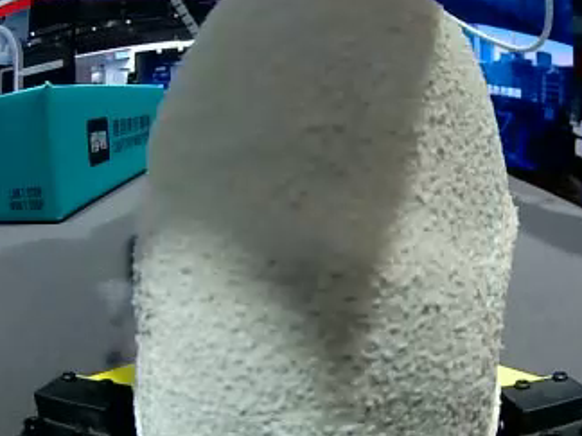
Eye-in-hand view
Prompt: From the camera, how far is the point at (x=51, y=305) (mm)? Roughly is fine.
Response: 197

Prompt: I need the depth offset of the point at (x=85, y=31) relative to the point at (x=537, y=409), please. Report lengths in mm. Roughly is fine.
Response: 4348

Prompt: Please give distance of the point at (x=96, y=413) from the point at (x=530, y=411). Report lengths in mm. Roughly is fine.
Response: 94

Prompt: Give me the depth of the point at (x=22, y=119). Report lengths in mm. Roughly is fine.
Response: 308

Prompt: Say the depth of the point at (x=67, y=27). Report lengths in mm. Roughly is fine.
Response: 4331

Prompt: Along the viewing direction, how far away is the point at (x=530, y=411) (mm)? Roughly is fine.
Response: 61

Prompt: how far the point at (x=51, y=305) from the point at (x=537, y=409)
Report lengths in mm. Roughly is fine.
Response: 243

